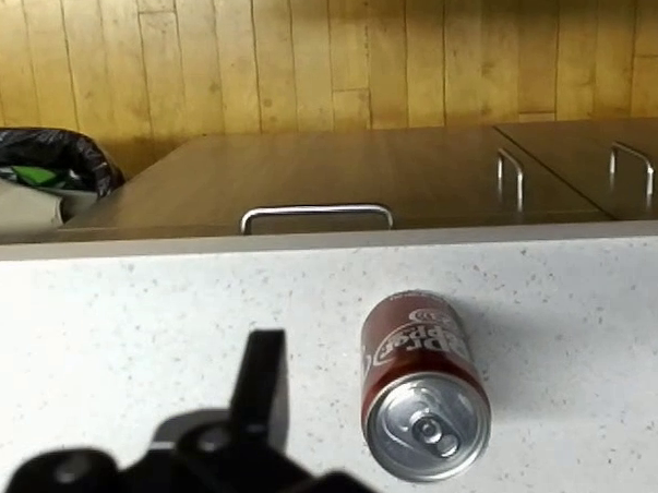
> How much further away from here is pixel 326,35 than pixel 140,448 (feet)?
2.5 feet
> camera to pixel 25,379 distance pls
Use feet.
1.5 feet
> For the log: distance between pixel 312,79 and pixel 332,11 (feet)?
0.3 feet
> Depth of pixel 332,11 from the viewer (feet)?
3.9 feet
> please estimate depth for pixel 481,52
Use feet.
4.0 feet
